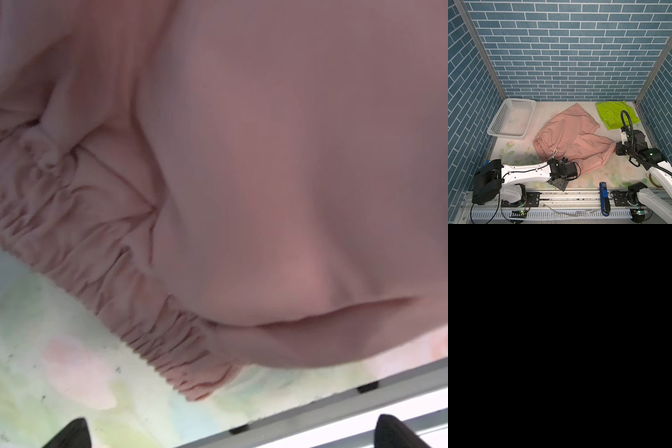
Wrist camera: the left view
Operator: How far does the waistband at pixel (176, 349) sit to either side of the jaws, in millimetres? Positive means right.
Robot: -18
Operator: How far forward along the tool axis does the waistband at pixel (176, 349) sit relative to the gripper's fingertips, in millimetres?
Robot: 20
